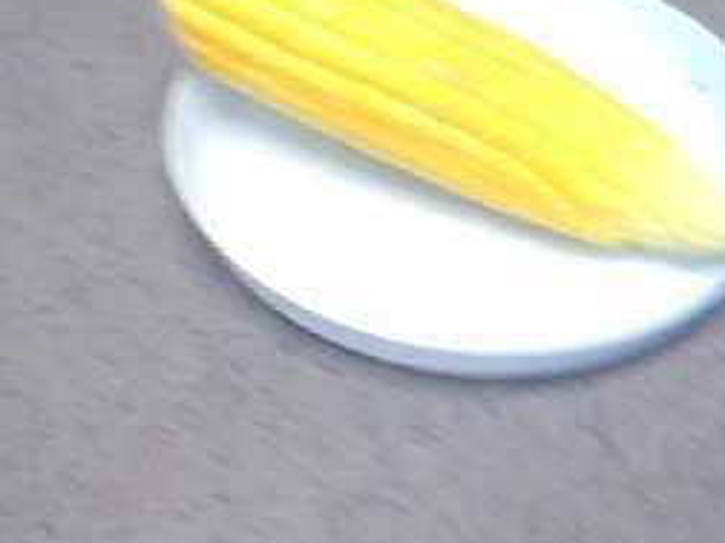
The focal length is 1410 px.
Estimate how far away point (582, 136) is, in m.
0.391
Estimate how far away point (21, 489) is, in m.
0.364
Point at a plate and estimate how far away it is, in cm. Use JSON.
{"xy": [401, 271], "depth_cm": 40.8}
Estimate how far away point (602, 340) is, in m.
0.376
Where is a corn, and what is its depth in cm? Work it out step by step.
Pixel: (300, 21)
Endpoints: (421, 172), (494, 26)
Size in pixels = √((494 − 421)² + (172 − 26)²) = 163 px
True size ≈ 4.6 cm
Distance = focal length × true size / size in pixels = 1410 × 4.6 / 163 = 39.8 cm
